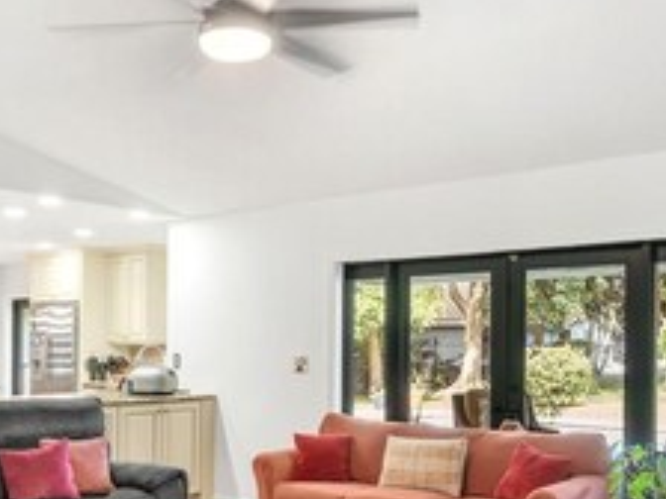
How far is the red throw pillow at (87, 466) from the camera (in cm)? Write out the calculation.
Edge pixels: (90, 438), (90, 496)
Real size ≈ 31.1 cm
Apparent size = 496 - 438 = 58 px
Focal length ≈ 840 px
Depth = focal length · real size / apparent size = 840 · 31.1 / 58 = 450.4 cm
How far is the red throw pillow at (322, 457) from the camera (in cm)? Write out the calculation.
Edge pixels: (293, 457), (352, 457)
Real size ≈ 35.6 cm
Apparent size = 352 - 293 = 59 px
Depth = focal length · real size / apparent size = 840 · 35.6 / 59 = 506.8 cm
